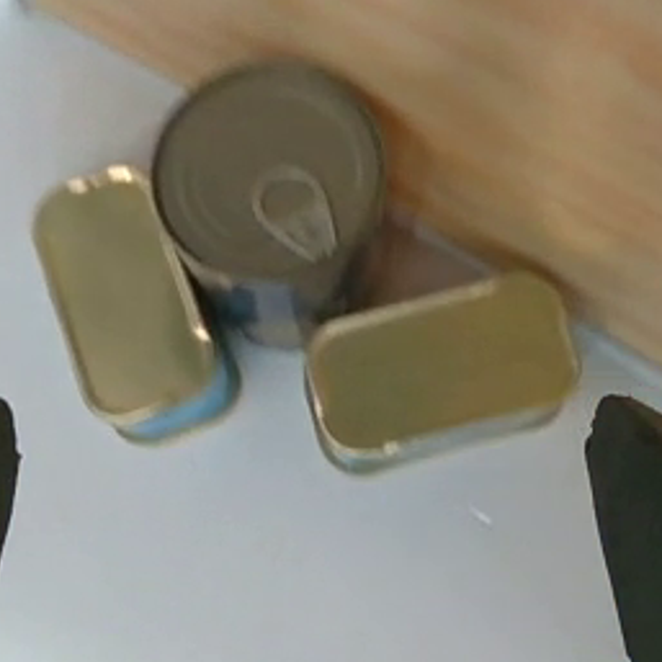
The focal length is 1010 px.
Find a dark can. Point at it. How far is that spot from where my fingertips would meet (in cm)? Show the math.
Where the fingertips would meet: pixel (299, 417), depth ≈ 14.9 cm
Dark can: pixel (266, 199), depth ≈ 31.8 cm
Forward = object depth - fingertip depth = 31.8 - 14.9 = 16.9 cm
Right of the fingertips ≈ -1.2 cm
Down from the fingertips ≈ -5.0 cm
Distance = sqrt(forward^2 + right^2 + down^2) = sqrt(16.9^2 + (-1.2)^2 + (-5.0)^2) = 17.7 cm
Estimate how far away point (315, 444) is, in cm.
40.1
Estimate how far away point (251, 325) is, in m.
0.375
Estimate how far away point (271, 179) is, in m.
0.319
